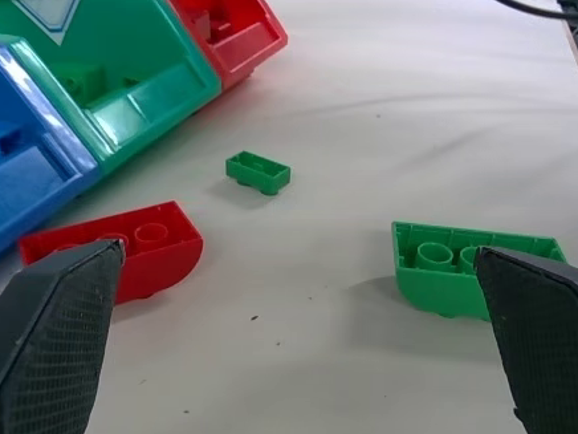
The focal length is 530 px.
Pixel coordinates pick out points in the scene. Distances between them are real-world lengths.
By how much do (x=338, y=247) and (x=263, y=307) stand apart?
0.051 m

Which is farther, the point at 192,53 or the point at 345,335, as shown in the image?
the point at 192,53

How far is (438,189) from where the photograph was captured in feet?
0.914

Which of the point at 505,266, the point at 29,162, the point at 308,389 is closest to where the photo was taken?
the point at 505,266

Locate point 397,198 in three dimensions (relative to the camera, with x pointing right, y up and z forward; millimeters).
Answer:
(55, 9, 269)

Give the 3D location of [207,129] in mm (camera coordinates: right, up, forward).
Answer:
(-53, 56, 336)

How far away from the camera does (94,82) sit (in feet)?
1.047

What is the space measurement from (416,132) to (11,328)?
30.6 centimetres

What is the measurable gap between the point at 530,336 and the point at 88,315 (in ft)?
0.232

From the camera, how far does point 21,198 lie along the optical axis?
191mm

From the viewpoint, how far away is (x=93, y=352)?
8.4 cm

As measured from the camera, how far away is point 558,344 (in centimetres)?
7.6

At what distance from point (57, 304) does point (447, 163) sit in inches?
10.53

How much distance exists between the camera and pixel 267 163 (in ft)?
0.898

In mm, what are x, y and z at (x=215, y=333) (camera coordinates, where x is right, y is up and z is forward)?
(-27, -42, 186)

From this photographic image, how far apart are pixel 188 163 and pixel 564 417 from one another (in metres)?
0.247

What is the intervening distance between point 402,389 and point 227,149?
187mm

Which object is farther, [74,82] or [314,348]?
[74,82]

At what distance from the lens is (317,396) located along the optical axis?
165mm

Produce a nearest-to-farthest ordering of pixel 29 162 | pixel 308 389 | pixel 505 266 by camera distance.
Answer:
pixel 505 266
pixel 308 389
pixel 29 162

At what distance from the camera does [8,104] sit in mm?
207

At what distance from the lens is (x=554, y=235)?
0.248 m

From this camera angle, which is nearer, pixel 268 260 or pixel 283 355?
pixel 283 355
